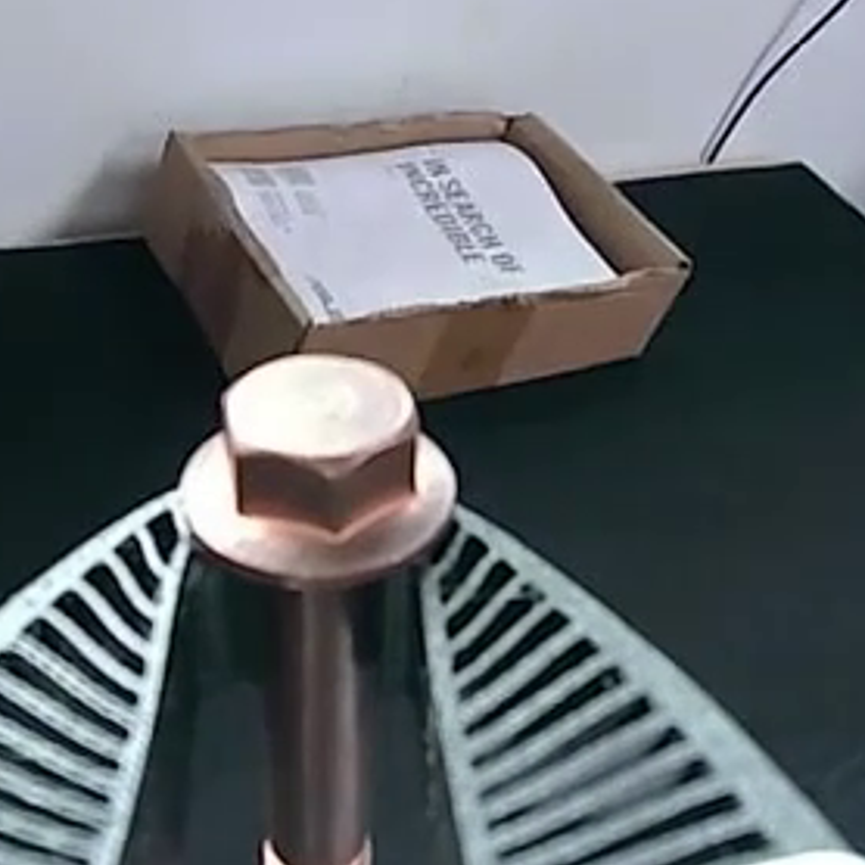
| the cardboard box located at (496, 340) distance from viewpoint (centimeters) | 51.9 |
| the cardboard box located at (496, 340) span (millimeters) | 197 |
